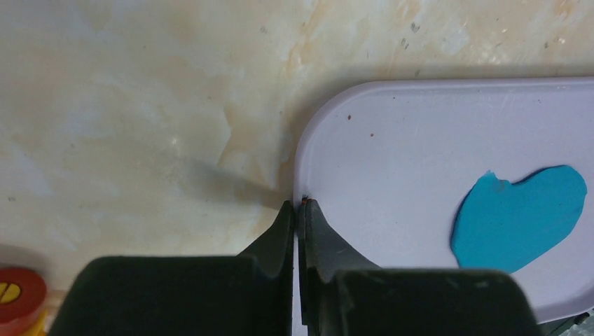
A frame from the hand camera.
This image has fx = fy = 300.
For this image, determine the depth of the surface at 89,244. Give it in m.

0.136 m

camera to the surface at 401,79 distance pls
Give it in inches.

5.2 in

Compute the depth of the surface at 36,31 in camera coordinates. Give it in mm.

93 mm

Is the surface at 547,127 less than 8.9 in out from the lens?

Yes

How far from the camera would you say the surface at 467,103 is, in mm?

144 mm

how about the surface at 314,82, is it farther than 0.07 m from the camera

Yes

